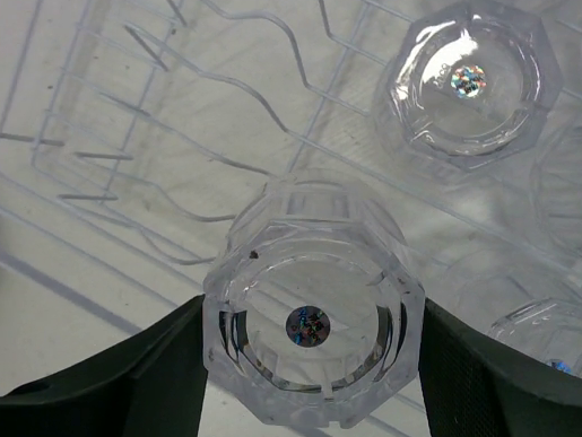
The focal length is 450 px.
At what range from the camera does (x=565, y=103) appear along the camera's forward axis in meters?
0.26

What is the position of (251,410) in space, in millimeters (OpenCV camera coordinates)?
(-12, 59, 133)

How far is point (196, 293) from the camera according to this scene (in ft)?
1.08

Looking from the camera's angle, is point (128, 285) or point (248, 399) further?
point (128, 285)

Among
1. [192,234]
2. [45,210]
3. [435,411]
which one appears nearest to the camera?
[435,411]

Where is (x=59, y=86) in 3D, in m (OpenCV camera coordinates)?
(-0.167, -0.095, 0.334)

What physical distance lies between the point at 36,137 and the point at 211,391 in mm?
231

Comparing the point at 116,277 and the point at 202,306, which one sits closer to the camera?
the point at 202,306

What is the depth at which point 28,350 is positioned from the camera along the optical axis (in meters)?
0.37

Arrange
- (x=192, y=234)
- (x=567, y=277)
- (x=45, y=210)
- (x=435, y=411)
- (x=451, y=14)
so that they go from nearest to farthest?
(x=435, y=411)
(x=451, y=14)
(x=567, y=277)
(x=192, y=234)
(x=45, y=210)

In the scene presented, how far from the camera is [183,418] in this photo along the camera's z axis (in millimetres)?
117

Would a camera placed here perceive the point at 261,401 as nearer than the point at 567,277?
Yes

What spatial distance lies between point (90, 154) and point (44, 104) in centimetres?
5.3

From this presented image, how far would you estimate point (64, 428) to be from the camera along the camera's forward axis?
63 millimetres

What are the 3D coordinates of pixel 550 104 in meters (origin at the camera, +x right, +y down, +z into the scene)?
(0.100, -0.044, 0.167)

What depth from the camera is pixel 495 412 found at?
0.08 meters

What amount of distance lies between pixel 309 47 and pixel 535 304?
20.7 cm

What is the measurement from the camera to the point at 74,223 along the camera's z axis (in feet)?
1.14

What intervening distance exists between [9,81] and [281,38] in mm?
211

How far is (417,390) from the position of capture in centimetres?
29.7

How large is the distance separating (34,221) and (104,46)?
14.4 centimetres

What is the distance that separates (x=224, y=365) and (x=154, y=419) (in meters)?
0.04

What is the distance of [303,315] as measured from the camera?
13.4 cm
